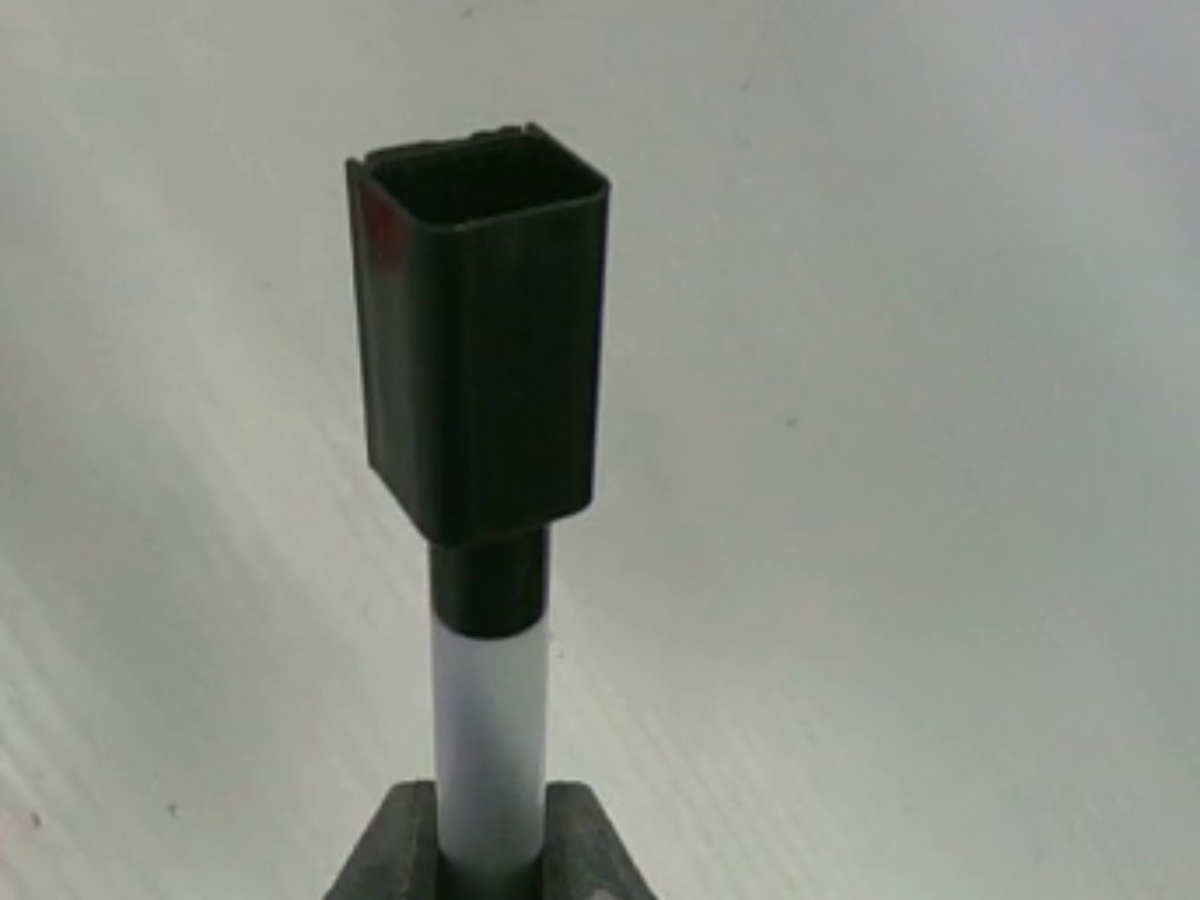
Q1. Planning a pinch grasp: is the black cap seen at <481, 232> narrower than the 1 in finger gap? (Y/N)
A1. Y

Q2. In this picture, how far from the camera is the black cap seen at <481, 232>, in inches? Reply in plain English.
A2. From the viewpoint of this photo, the black cap seen at <481, 232> is 2.9 in away.

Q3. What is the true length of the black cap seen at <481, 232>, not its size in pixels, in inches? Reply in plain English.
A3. Judging from the image, the black cap seen at <481, 232> is about 1.0 in long.

